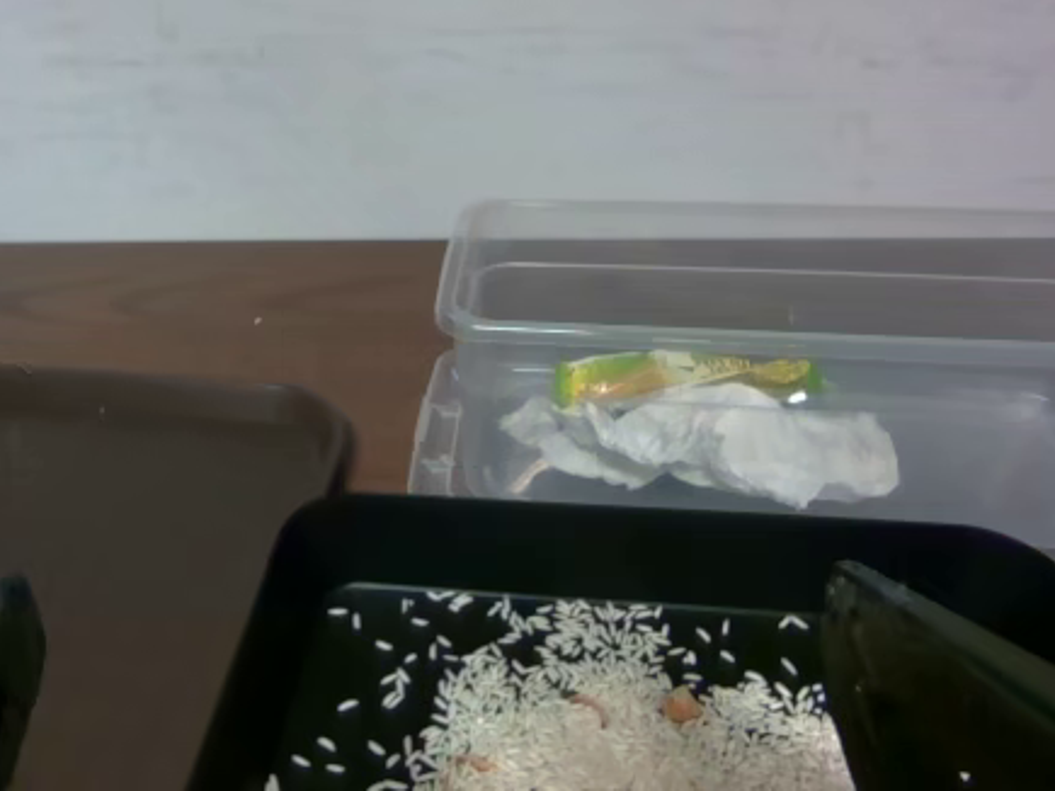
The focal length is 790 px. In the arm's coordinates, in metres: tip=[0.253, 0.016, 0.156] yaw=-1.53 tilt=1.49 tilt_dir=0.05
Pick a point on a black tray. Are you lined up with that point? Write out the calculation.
Black tray: at (719, 564)
Spot straight below the gripper: below the image
Offset right in the image ≈ 0.106 m
Offset up in the image ≈ 0.154 m
Image right, in the arm's axes = (cos(yaw), sin(yaw)) = (cos(-1.53), sin(-1.53)) = (0.041, -0.999)
Image up, in the arm's axes = (-sin(yaw), cos(yaw)) = (0.999, 0.041)
Move = offset right × image right + offset up × image up = 0.106 × (0.041, -0.999) + 0.154 × (0.999, 0.041) = (0.158, -0.100) m
Goal = tip + move = (0.253, 0.016) + (0.158, -0.100) = (0.411, -0.084) m
Length of the move = √(0.158² + (-0.100)²) = 0.187 m
Lined up (within 0.02 m)? 0.187 ≥ 0.02, so no
